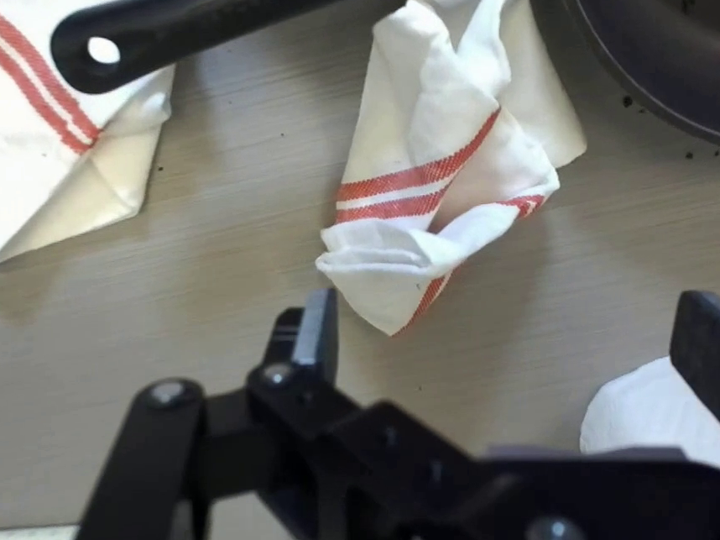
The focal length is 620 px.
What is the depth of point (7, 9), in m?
0.28
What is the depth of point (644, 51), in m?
0.29
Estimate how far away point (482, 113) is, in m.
0.26
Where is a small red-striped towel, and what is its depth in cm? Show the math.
Position in the image: (429, 140)
Opposite edges: (369, 54), (517, 219)
Size in pixels = sqrt((517 - 369)^2 + (219 - 54)^2) = 222 px
True size: about 10.5 cm
Distance = focal length * true size / size in pixels = 620 * 10.5 / 222 = 29.3 cm
